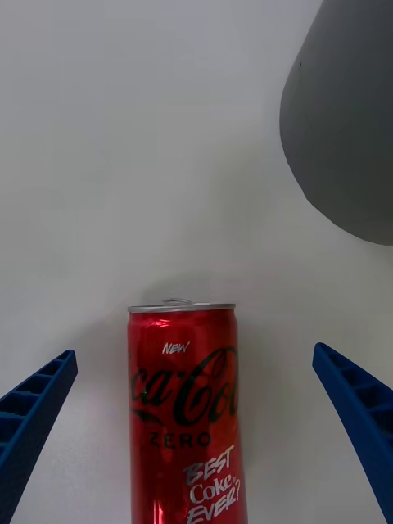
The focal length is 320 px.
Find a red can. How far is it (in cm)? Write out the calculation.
Pixel: (184, 409)
Edges: (130, 415), (237, 412)
Apparent size = sqrt((237 - 130)^2 + (415 - 412)^2) = 107 px
Actual size ≈ 4.5 cm
Distance = focal length * actual size / apparent size = 320 * 4.5 / 107 = 13.5 cm
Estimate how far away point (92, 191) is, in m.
0.18
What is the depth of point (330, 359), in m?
0.14
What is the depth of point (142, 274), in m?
0.18
